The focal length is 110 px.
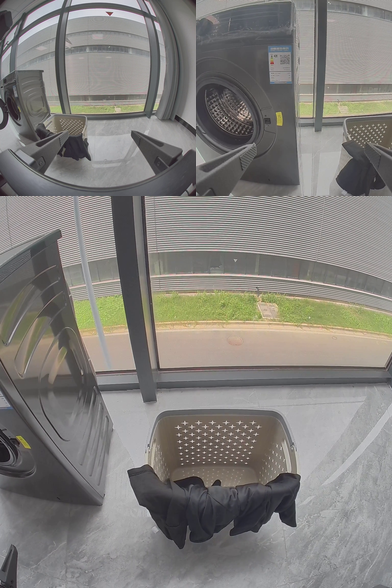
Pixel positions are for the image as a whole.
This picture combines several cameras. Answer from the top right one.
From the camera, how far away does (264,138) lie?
0.425 metres

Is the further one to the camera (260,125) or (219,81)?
(260,125)

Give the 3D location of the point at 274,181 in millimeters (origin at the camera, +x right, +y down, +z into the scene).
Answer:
(-117, 451, 544)

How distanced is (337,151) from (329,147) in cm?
7.3

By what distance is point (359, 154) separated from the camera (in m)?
0.338

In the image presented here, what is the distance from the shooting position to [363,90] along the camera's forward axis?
98.2 centimetres

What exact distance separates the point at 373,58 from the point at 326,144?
88.1 centimetres

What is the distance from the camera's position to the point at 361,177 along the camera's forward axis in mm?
351

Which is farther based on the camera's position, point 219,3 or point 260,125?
point 219,3

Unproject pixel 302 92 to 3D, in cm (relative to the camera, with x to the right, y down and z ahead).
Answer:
(7.7, -5.1, 102.7)

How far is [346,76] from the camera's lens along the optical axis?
3.093ft

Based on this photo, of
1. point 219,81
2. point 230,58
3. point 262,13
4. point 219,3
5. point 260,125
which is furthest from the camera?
point 219,3

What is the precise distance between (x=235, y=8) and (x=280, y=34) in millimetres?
166

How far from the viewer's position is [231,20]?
0.264 m

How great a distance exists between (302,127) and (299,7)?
107.6 cm

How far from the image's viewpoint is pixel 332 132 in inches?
38.74

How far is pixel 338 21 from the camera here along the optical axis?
29.98 inches

